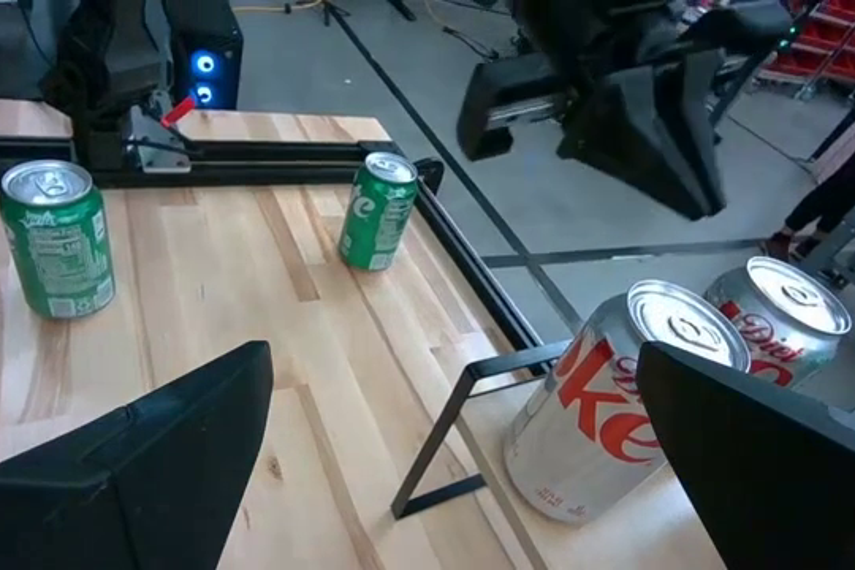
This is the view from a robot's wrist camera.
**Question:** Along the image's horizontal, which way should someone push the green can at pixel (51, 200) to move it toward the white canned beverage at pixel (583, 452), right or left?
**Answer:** Right

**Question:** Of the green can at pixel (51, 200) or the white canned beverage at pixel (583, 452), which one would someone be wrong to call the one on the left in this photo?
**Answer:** The white canned beverage

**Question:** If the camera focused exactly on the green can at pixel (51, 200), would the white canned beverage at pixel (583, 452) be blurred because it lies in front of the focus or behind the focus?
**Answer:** In front of the focus

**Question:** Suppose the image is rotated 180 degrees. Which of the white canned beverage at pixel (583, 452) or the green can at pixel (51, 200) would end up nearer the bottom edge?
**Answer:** The green can

